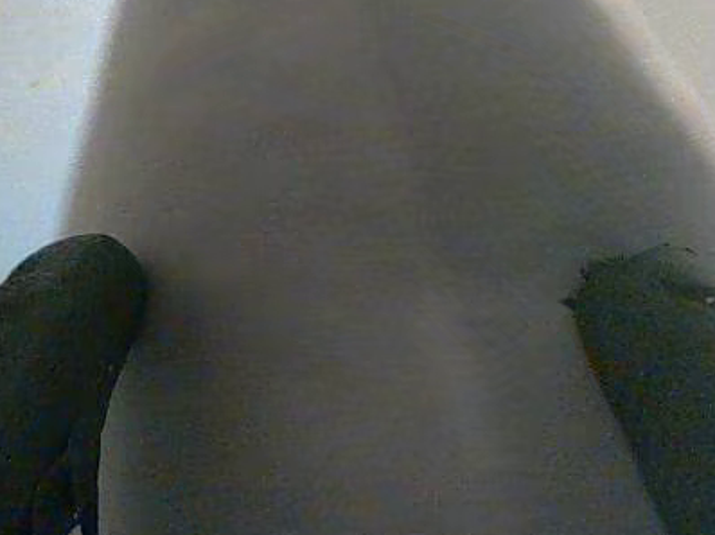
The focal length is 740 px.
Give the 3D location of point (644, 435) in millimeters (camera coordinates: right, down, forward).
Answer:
(32, 18, 85)

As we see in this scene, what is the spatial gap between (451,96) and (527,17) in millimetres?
23

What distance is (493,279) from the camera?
10.4 cm

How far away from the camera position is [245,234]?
109 millimetres

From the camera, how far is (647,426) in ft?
0.277

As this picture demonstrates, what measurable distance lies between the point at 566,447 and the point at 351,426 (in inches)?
1.02

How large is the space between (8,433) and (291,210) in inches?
2.26

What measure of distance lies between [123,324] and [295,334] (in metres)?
0.023

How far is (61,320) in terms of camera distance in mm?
76

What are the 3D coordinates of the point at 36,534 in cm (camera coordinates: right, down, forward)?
(-2.8, 2.4, 6.4)

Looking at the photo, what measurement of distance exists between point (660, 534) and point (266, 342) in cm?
5.1

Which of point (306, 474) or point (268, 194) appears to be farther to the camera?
point (268, 194)

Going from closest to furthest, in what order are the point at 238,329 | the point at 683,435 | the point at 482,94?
1. the point at 683,435
2. the point at 238,329
3. the point at 482,94

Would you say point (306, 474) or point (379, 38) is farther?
point (379, 38)

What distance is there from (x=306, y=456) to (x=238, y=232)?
0.036 meters

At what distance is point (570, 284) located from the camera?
0.104 meters

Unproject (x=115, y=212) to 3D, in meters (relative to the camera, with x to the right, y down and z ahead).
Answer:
(-0.038, -0.009, 0.114)

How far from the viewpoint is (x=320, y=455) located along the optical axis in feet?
0.293

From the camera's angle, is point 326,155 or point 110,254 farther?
point 326,155

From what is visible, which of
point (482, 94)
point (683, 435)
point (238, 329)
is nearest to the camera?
point (683, 435)

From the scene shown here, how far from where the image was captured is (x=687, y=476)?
77mm

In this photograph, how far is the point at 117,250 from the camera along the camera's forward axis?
95 millimetres

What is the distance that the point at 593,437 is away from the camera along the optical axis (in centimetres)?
9.2
